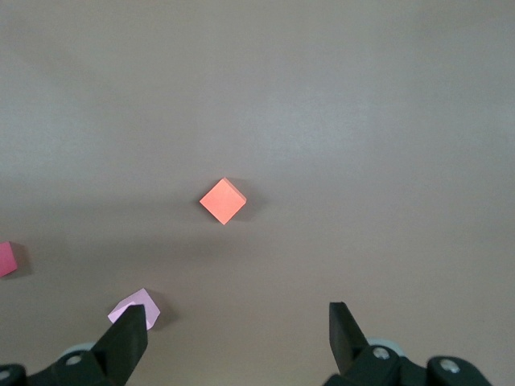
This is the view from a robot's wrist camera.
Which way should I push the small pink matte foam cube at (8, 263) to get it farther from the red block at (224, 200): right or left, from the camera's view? left
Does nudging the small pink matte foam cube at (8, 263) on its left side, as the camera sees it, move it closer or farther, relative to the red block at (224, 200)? closer
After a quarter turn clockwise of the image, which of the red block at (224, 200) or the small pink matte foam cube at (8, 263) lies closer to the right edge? the red block
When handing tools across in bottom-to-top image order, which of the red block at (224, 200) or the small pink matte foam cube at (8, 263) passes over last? the red block
